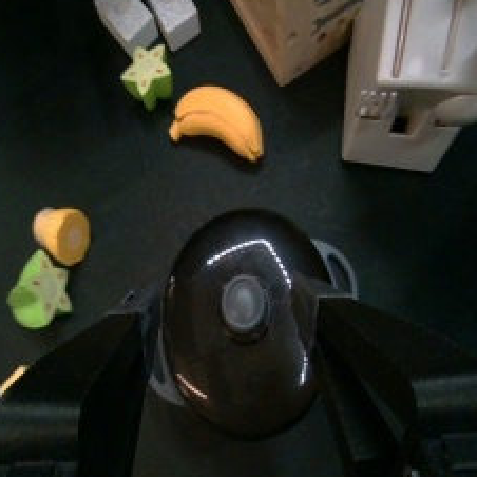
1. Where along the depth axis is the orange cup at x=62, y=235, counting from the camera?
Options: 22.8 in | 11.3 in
11.3 in
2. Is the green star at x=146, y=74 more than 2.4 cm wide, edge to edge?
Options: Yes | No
Yes
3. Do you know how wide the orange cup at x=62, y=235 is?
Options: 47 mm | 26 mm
47 mm
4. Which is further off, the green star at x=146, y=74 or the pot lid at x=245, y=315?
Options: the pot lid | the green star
the green star
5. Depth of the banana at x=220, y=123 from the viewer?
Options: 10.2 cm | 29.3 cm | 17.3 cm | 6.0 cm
29.3 cm
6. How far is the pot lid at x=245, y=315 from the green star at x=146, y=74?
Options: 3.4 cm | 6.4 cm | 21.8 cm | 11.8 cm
21.8 cm
